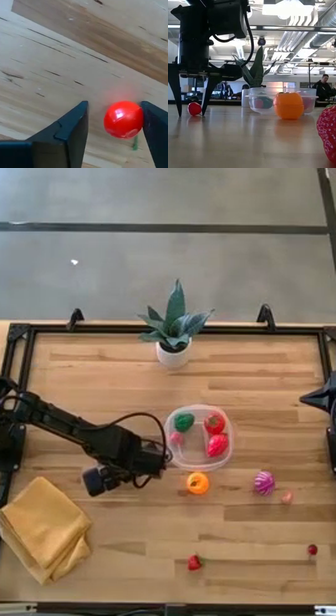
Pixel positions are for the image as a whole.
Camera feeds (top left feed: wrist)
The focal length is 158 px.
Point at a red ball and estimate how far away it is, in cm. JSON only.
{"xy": [123, 119], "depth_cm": 9.1}
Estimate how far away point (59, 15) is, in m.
0.08
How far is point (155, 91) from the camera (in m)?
0.10
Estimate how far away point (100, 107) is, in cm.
10.1
